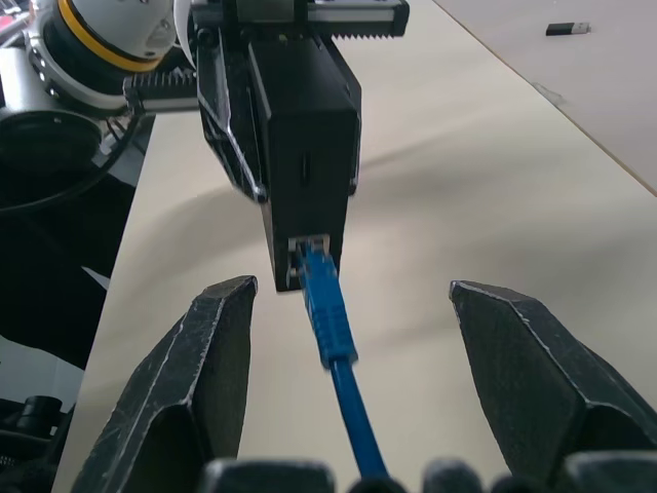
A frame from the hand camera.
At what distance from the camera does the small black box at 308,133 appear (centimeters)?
around 9.7 cm
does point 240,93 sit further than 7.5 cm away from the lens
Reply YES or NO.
YES
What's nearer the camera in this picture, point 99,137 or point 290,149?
point 290,149
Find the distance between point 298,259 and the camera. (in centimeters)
around 12.0 cm
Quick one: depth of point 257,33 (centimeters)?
around 12.1 cm
